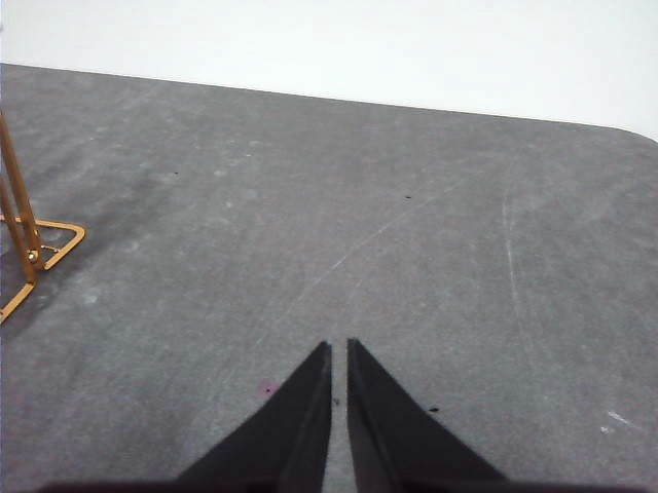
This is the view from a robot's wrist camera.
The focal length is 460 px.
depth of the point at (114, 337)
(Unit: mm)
Its depth is about 271 mm.

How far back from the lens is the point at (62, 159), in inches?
It's roughly 17.6 in from the lens.

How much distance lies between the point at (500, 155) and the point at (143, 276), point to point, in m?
Around 0.434 m, point to point.

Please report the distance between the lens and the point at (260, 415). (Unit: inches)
Estimated at 3.3 in.

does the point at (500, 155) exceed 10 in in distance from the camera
Yes

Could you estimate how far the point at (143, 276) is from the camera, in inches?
I'd estimate 12.5 in.

